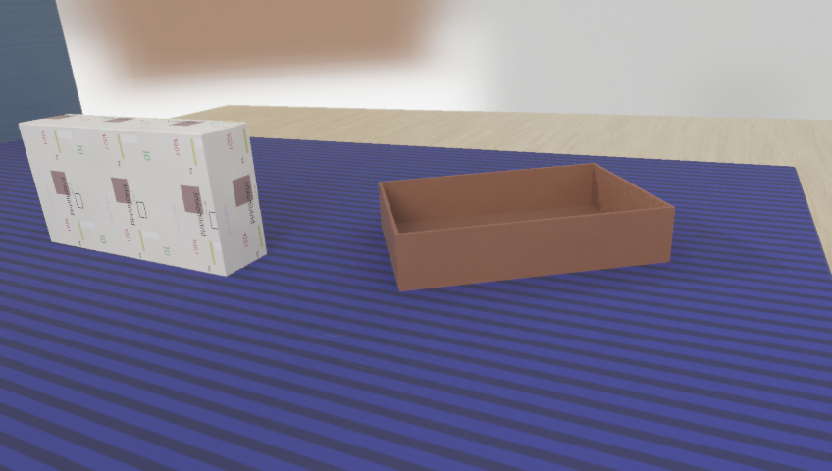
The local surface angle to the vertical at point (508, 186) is 0°.
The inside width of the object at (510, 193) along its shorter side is 10 centimetres.
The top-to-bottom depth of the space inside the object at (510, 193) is 3 centimetres.
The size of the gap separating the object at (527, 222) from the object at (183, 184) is 7 centimetres.
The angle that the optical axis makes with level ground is 21°.
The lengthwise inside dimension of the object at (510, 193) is 15 centimetres.
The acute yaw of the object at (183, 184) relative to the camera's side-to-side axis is 27°.
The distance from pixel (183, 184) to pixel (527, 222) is 19 centimetres.
